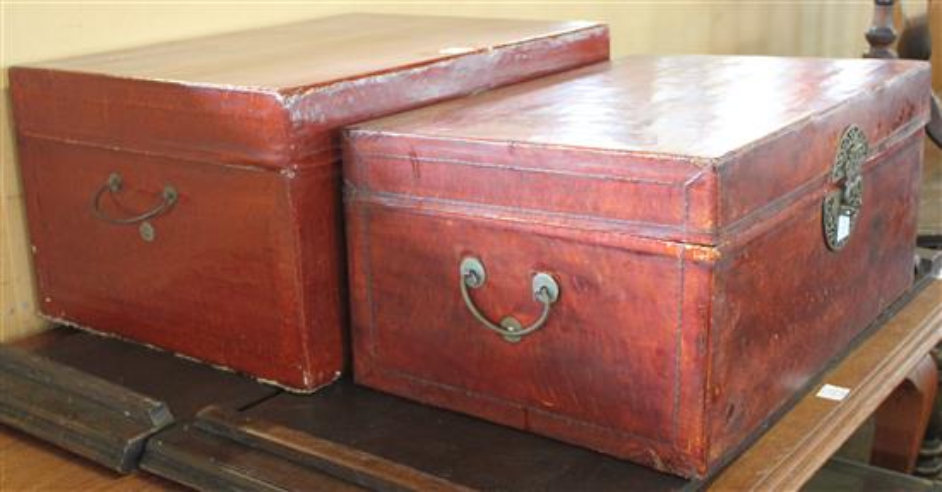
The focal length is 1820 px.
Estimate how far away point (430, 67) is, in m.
2.43
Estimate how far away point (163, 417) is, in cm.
228.1
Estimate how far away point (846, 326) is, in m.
2.43
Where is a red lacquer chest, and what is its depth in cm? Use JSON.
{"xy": [237, 175], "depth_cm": 230.7}
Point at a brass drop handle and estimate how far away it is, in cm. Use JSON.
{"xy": [507, 324], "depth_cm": 219.2}
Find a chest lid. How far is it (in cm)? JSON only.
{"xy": [283, 81], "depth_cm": 229.4}
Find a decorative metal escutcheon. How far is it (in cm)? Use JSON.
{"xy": [846, 189], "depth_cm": 232.1}
